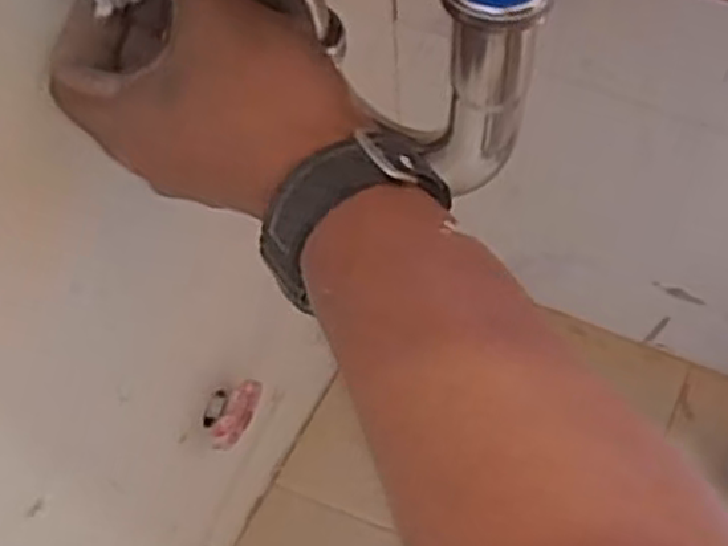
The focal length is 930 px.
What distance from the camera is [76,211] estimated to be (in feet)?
1.442

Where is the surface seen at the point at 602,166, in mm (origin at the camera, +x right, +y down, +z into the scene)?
(178, -79, 691)

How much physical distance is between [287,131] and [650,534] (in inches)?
7.00

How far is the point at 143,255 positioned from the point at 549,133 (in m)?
0.332

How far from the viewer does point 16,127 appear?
40.5 cm

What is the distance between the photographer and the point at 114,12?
39.1 cm

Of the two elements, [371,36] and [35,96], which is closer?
[35,96]

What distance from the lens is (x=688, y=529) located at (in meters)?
0.237

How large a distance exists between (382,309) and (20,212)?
196 mm

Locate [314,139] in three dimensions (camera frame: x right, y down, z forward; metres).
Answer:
(-0.015, -0.043, 0.325)

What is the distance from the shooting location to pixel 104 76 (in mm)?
373

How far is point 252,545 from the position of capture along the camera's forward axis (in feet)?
2.432

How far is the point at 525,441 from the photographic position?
0.247m

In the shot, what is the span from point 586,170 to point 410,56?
15.3cm

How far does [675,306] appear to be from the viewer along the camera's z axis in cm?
75.8

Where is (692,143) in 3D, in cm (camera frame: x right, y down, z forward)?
(22.6, -8.9, 63.3)

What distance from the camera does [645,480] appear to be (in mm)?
249

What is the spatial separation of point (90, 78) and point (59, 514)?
245 millimetres

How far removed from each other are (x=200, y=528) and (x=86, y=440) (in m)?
0.188
